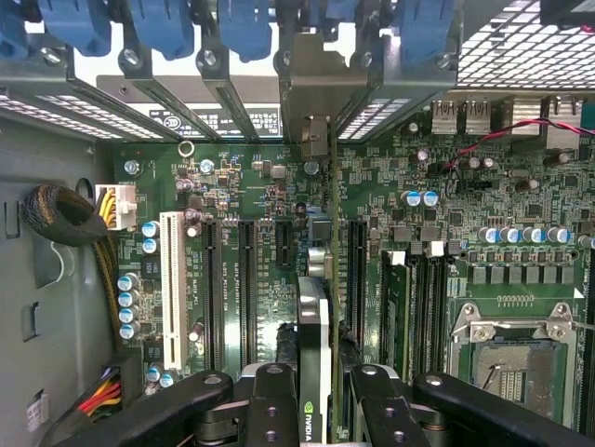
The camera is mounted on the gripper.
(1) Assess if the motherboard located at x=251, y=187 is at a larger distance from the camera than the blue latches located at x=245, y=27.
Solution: yes
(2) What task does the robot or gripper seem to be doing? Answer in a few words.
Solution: Installing or removing a graphics card
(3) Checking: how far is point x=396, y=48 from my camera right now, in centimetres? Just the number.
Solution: 9.4
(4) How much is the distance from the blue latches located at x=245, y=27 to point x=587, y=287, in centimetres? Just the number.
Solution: 23.9
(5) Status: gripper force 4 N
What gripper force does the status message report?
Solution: The reported gripper force is 4 N.
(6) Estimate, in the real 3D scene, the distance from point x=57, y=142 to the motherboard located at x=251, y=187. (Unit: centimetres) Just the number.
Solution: 9.4
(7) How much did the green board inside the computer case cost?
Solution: I can't tell its price from the photo.
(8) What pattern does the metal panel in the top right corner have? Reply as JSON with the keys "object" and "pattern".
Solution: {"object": "metal panel", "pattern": "mesh of small holes"}
